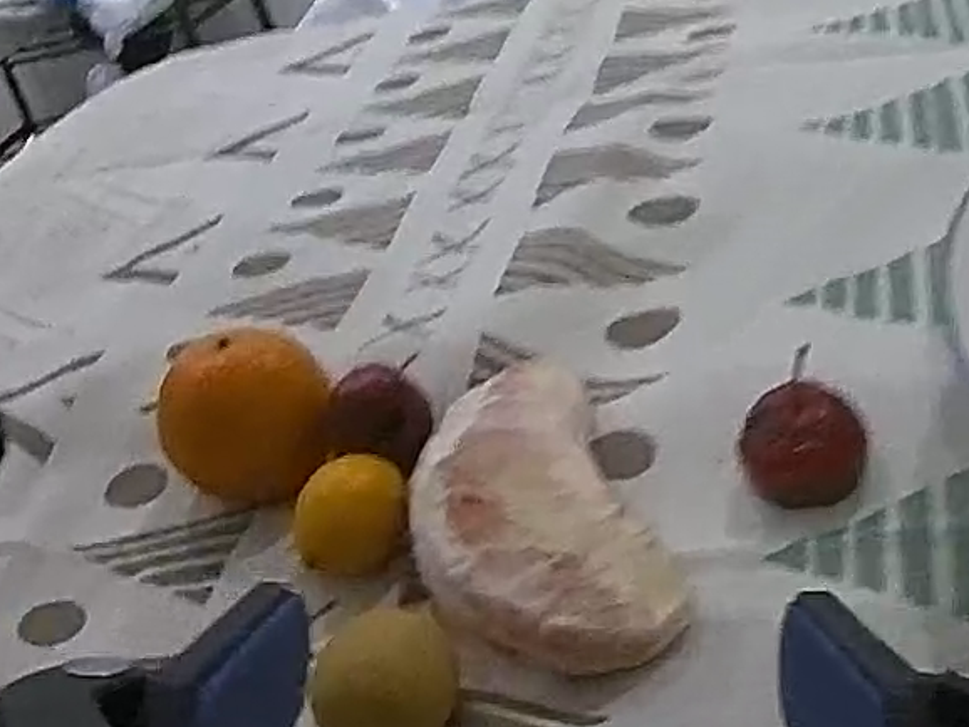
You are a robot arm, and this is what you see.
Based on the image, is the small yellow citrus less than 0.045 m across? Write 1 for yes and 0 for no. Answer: 1
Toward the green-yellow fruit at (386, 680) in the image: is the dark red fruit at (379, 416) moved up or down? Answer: down
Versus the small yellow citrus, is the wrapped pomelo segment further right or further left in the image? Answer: right
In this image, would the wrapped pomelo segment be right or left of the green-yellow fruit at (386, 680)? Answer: right
